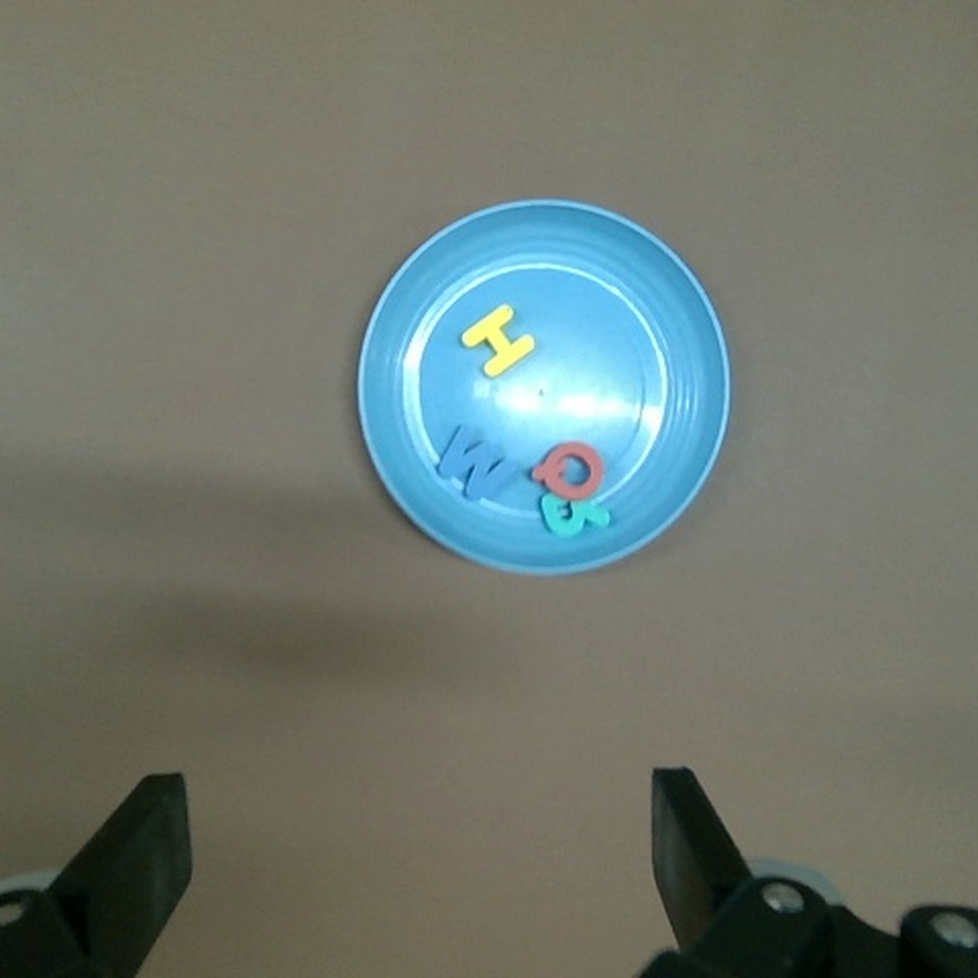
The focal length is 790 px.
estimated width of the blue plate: 19.5 cm.
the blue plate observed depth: 43.4 cm.
